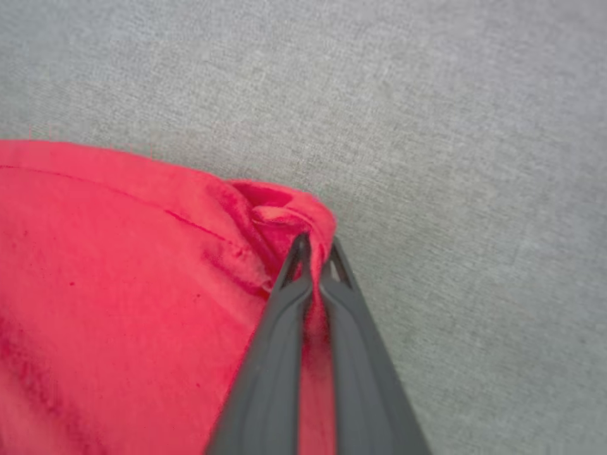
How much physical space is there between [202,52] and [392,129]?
0.368 feet

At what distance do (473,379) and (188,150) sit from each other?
183 millimetres

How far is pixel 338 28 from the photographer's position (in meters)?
0.163

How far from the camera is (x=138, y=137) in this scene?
0.550 feet

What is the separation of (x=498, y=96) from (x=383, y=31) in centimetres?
6.9

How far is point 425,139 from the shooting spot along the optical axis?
0.500 ft

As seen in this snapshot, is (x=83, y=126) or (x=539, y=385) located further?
(x=83, y=126)

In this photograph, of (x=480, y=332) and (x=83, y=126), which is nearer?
(x=480, y=332)

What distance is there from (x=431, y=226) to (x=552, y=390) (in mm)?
97

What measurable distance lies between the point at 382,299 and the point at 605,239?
0.113 meters

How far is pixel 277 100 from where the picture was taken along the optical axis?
0.530 feet

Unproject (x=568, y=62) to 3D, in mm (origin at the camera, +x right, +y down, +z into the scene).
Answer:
(138, -87, 151)

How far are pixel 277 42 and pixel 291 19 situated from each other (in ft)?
0.049

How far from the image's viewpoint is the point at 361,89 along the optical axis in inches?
6.22

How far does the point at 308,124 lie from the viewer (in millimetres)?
159

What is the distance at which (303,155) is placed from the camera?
0.158 metres

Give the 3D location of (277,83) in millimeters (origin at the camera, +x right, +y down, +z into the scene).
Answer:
(-14, -77, 163)

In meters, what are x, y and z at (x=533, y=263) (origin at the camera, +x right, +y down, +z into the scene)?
(0.111, 0.017, 0.144)

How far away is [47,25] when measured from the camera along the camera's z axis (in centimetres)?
18.2

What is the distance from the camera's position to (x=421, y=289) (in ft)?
0.485
